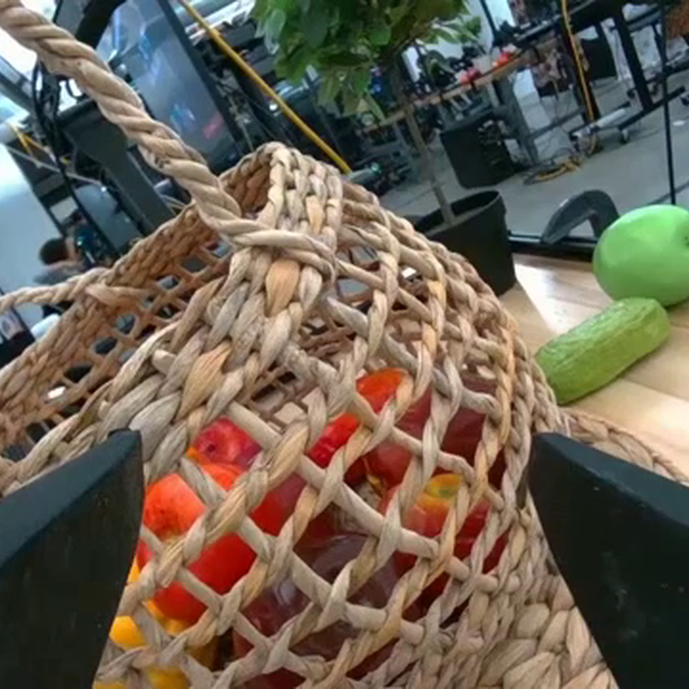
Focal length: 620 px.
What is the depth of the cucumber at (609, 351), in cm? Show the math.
True size ≈ 4.5 cm
Edge pixels: (589, 317), (621, 372)
Apparent size = √((621 - 589)² + (372 - 317)²) = 64 px
Distance = focal length × true size / apparent size = 620 × 4.5 / 64 = 43.6 cm
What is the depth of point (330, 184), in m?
0.25
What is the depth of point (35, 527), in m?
0.07
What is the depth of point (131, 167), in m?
0.75
